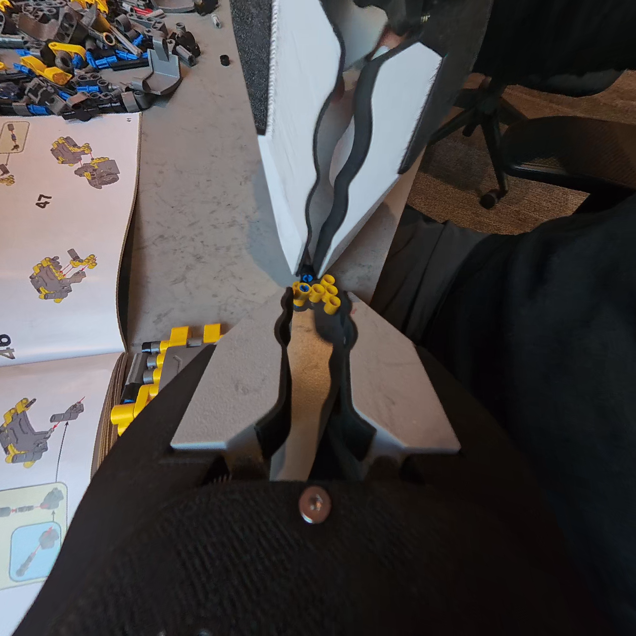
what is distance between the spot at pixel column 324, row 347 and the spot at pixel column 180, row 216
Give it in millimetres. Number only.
125
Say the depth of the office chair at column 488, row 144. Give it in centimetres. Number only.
102.7
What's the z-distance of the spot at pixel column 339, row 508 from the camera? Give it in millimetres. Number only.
49
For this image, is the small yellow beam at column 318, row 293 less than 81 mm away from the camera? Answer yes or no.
no
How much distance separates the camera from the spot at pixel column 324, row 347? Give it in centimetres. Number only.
14.9
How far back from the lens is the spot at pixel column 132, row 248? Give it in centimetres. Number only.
16.1
